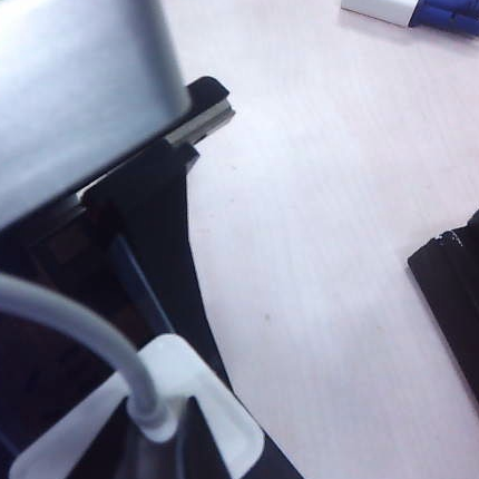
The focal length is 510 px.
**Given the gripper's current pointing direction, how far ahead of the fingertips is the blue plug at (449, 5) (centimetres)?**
around 19.7 cm

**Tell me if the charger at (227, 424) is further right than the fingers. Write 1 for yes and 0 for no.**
1

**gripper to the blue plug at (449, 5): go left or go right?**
right

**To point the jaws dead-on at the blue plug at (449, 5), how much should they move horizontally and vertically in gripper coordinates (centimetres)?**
right 12.0 cm, up 4.2 cm

